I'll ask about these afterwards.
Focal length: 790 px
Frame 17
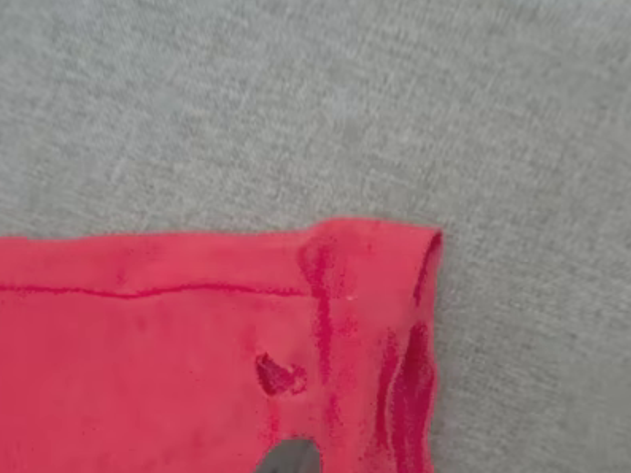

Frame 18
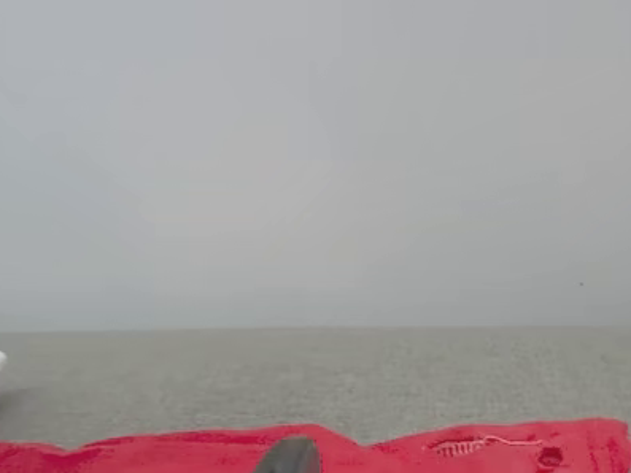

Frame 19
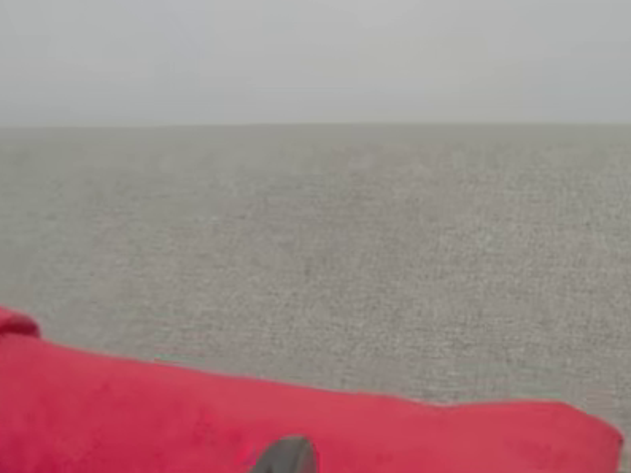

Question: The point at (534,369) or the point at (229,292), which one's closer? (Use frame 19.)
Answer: The point at (534,369).

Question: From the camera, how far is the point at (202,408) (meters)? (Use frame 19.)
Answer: ~0.220m.

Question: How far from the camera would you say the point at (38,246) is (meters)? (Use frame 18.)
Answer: ~0.667m.

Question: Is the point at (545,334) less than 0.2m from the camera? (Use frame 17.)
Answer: Yes.

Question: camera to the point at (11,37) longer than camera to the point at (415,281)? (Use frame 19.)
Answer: Yes.

